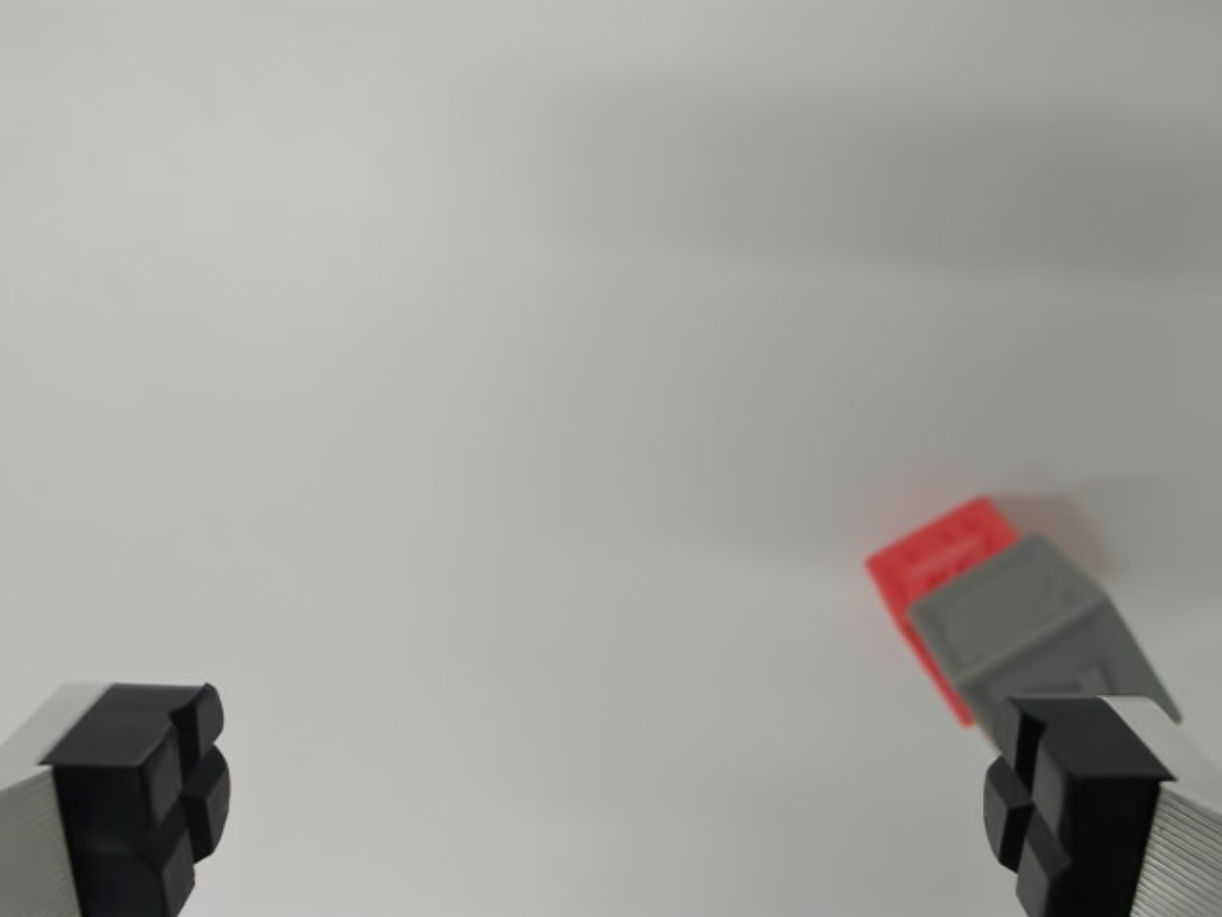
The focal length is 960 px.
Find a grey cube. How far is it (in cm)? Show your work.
Location: (1020, 625)
Endpoints: (970, 707), (1120, 617)
Span in the image = √((1120 − 970)² + (707 − 617)²) = 175 px
Physical span ≈ 5.3 cm
Depth = focal length × physical span / span in the image = 960 × 5.3 / 175 = 29.1 cm
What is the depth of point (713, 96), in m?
0.346
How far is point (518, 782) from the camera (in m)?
0.448
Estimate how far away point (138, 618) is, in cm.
42.3
